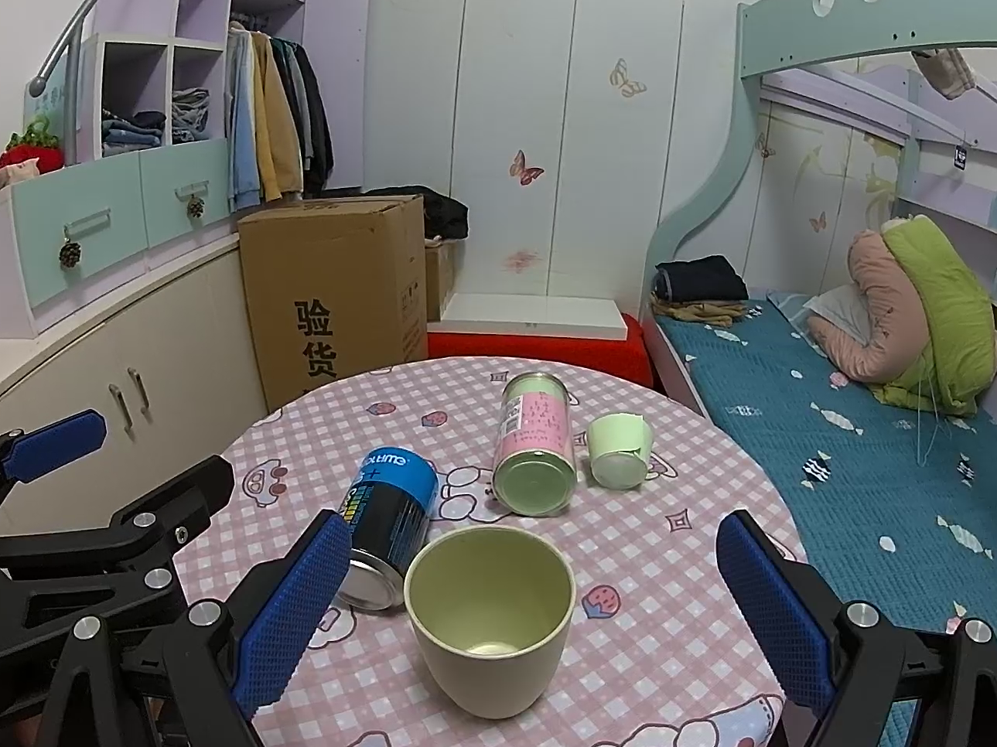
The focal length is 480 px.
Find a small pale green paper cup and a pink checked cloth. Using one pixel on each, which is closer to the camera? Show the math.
Small pale green paper cup: pixel (618, 448), depth ≈ 39.4 cm
Pink checked cloth: pixel (687, 565), depth ≈ 33.9 cm
Compare the depths: 33.9 < 39.4
Closer to the camera: pink checked cloth
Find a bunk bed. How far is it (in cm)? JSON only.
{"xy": [880, 441], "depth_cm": 98.1}
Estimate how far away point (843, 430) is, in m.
1.03
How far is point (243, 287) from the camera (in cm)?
110.0
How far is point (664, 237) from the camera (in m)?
1.71
